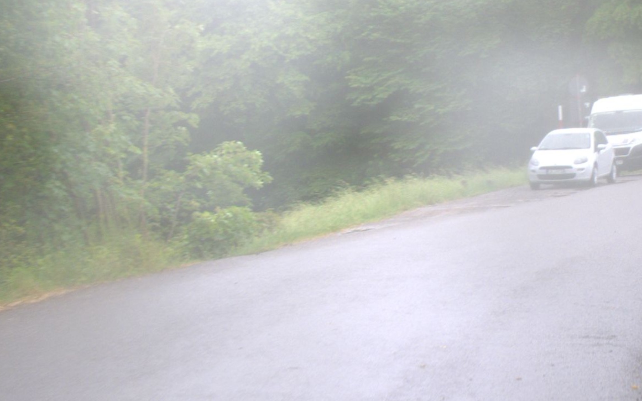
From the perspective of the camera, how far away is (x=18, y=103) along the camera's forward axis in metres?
28.9

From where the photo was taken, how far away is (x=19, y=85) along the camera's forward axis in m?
28.9

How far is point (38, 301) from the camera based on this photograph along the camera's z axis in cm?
1796

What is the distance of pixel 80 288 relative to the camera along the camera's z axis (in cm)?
1912

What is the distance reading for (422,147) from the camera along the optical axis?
255 feet

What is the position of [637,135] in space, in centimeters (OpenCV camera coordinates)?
(933, -192, 5587)

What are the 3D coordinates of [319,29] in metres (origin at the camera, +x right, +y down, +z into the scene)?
(-0.06, -7.06, 78.72)

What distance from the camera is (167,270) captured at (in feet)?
73.9

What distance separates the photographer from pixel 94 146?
1140 inches

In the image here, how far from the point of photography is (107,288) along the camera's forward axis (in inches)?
761

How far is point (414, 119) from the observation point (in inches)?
3122
